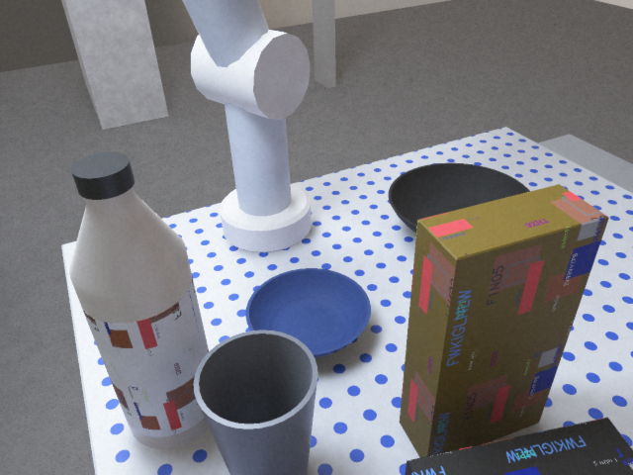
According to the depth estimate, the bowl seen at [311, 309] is 49.0 cm from the camera.
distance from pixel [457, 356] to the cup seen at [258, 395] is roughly 13.6 cm
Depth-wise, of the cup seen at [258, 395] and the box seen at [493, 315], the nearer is the box.
